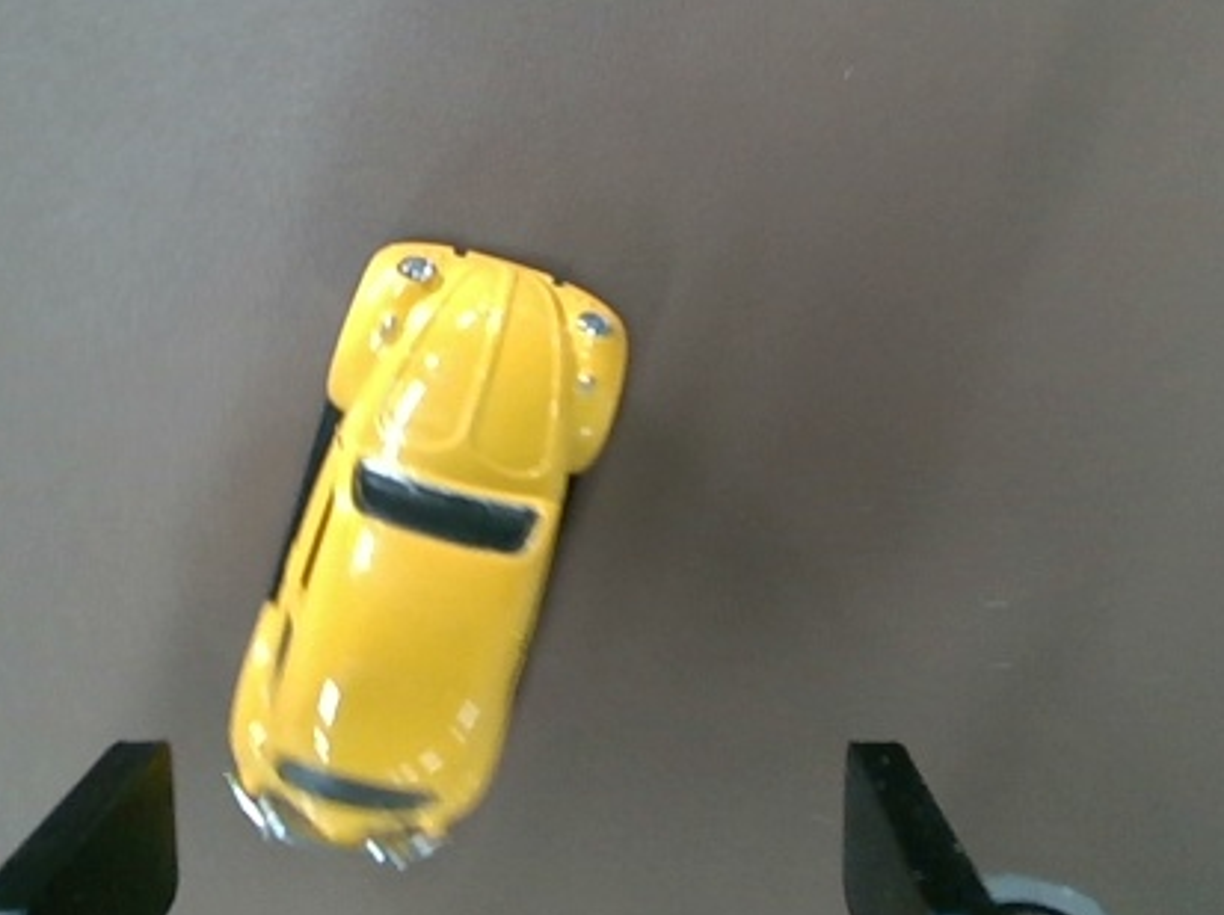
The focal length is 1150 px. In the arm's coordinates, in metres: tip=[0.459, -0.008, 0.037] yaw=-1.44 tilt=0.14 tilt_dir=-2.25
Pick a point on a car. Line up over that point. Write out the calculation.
Car: at (428, 555)
Spot straight below the gripper: (507, 697)
Error right in the picture ≈ -0.012 m
Error up in the picture ≈ 0.026 m
Picture right, in the arm's axes = (cos(yaw), sin(yaw)) = (cos(-1.44), sin(-1.44)) = (0.130, -0.991)
Picture up, in the arm's axes = (-sin(yaw), cos(yaw)) = (0.991, 0.130)
Move = error right * picture right + error up * picture up = -0.012 * (0.130, -0.991) + 0.026 * (0.991, 0.130) = (0.024, 0.015) m
New position = tip + move = (0.459, -0.008) + (0.024, 0.015) = (0.483, 0.007) m
Distance to move = sqrt(0.024^2 + 0.015^2) = 0.028 m
Lined up before moving (within 0.02 m)? 0.028 >= 0.02, so no
